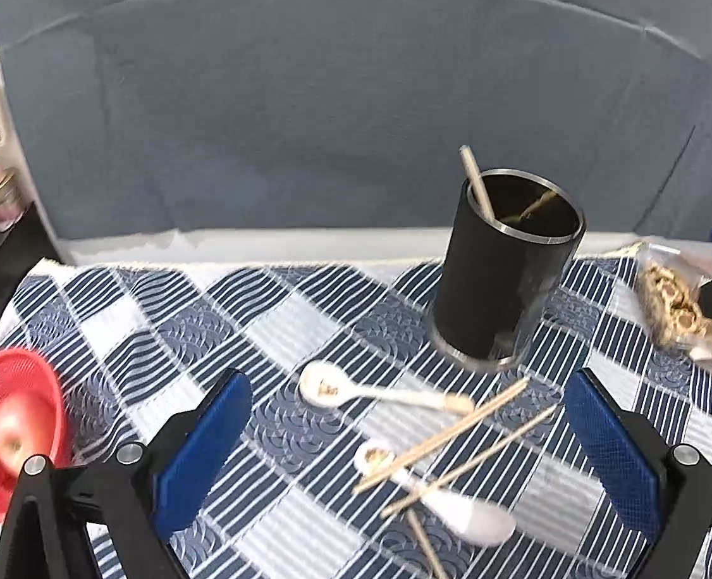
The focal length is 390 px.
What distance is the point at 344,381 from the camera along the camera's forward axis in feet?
1.115

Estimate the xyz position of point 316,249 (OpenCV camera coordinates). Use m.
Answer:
(-0.049, -0.048, 0.473)

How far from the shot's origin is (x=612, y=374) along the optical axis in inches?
13.55

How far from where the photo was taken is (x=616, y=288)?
42.9 cm

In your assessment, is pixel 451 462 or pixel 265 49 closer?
pixel 451 462

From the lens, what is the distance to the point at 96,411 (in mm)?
302

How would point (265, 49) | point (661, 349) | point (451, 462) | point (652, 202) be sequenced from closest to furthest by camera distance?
point (451, 462) < point (265, 49) < point (661, 349) < point (652, 202)

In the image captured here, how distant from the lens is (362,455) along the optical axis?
29.7 centimetres

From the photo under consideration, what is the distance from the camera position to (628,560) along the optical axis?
0.209m

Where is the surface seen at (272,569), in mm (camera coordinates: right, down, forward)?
(-69, 207, 230)

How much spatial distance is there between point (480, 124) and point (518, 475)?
35.1cm

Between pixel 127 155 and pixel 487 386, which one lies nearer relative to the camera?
pixel 487 386

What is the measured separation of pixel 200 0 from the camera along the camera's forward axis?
27.3cm

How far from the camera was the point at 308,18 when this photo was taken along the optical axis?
11.68 inches

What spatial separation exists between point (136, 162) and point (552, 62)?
0.485 metres

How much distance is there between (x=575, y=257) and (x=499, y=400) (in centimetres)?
26.8

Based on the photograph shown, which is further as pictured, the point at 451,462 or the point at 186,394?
the point at 186,394

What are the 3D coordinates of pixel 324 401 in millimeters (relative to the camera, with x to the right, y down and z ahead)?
(-29, 96, 326)

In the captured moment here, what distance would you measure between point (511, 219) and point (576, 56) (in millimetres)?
203

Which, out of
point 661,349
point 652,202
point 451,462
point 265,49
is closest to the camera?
point 451,462

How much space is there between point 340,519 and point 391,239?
1.093ft

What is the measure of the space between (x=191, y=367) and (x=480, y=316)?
27.0 centimetres

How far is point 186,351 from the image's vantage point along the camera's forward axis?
0.360 metres
